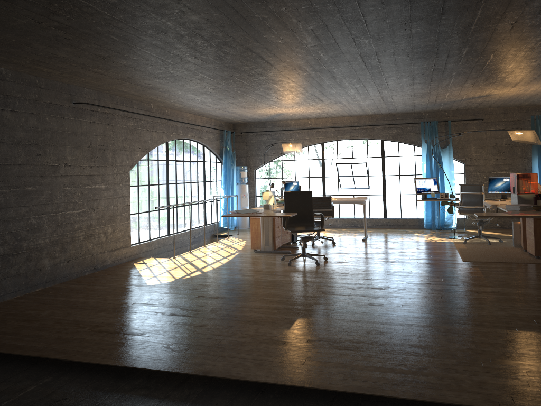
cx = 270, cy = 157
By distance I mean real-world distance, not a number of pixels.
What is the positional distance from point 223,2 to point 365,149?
20.6 m

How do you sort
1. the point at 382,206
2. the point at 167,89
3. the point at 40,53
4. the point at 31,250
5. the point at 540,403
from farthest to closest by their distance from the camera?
1. the point at 382,206
2. the point at 167,89
3. the point at 31,250
4. the point at 40,53
5. the point at 540,403

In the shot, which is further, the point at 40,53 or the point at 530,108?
the point at 530,108

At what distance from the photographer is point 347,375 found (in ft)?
9.68

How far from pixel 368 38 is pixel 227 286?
3130 mm

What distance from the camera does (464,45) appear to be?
15.3ft

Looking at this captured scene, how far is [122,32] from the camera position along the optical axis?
3.95 meters

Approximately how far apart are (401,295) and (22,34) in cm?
430

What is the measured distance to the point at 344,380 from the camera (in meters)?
2.89

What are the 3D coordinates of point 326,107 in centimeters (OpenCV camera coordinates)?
(107, -96, 894)

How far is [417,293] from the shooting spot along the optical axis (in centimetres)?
484

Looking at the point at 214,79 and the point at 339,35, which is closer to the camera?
the point at 339,35

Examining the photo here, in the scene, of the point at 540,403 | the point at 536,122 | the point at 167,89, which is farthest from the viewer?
the point at 536,122

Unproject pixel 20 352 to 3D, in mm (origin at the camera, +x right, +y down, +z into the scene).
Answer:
(-1873, 1461, 3492)

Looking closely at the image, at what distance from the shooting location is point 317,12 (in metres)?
3.58

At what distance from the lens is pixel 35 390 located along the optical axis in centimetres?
304

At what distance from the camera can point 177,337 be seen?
3743 millimetres

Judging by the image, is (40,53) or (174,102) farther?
(174,102)

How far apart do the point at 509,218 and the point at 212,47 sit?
25.6ft

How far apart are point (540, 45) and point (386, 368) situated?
364 cm

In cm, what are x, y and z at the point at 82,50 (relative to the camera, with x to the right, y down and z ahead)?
(-180, -103, 447)

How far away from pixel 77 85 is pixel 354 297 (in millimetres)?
4378

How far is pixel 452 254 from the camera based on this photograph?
702cm
